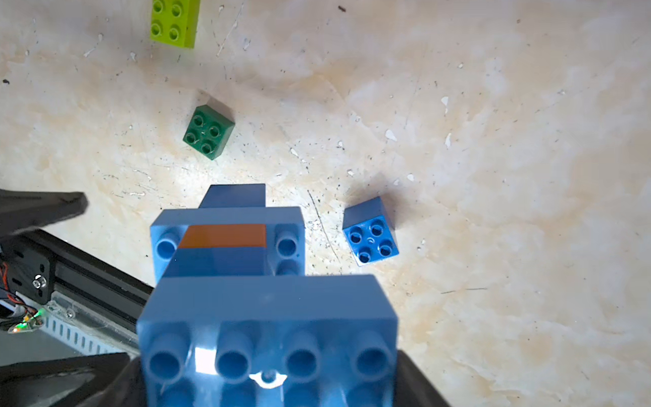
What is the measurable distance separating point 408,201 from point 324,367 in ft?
0.720

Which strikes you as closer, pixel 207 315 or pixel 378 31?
pixel 207 315

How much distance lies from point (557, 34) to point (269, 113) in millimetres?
202

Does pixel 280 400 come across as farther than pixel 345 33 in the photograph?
No

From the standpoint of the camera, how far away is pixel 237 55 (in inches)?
10.46

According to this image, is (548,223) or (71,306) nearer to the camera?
(548,223)

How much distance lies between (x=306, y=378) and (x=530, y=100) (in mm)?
253

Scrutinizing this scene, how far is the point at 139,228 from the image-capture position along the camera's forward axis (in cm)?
33.0

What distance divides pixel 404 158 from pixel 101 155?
0.287m

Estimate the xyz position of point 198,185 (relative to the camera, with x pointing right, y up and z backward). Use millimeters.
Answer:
(-123, 16, -307)

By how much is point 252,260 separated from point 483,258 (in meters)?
0.245

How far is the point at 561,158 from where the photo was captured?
27.3cm

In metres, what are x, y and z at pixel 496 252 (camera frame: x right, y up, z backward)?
(0.130, -0.035, -0.301)

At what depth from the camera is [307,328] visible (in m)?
0.084

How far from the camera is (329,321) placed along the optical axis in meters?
0.085

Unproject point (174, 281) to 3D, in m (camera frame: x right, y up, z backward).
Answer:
(-0.044, -0.021, -0.092)

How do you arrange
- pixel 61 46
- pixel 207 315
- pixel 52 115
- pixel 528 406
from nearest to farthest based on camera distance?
pixel 207 315
pixel 61 46
pixel 52 115
pixel 528 406

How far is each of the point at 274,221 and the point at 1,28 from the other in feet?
1.204

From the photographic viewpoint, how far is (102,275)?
352mm

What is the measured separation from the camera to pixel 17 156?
317 millimetres

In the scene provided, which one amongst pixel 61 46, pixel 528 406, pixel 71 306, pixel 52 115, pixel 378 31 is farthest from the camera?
pixel 71 306

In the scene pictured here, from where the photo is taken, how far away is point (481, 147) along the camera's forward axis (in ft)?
0.901

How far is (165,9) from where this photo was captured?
0.785 feet
